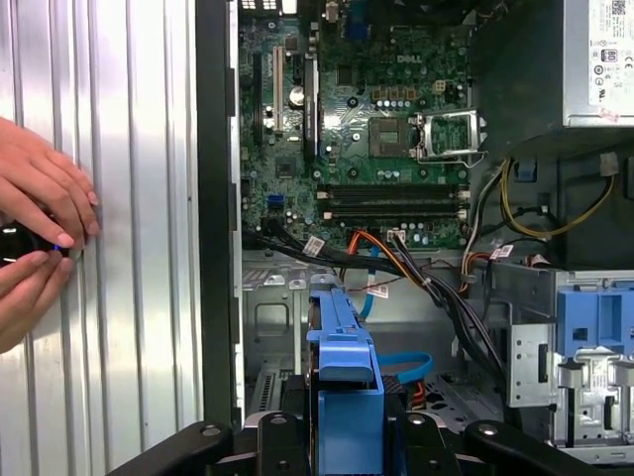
What's the depth of the motherboard at (367, 139) in this frame? Reply in plain English. The depth of the motherboard at (367, 139) is 0.417 m.
Is the gap between the camera and the cage at (278, 317) smaller than 0.61 m? yes
Judging from the image, how far is the spot at (39, 283) from the spot at (451, 183)? Reply in plain English. The distance from the spot at (39, 283) to the spot at (451, 183) is 0.425 m.
How far does the camera sit from the spot at (156, 458)? Reply in plain English. Relative to the camera, the spot at (156, 458) sits at a depth of 0.094 m.
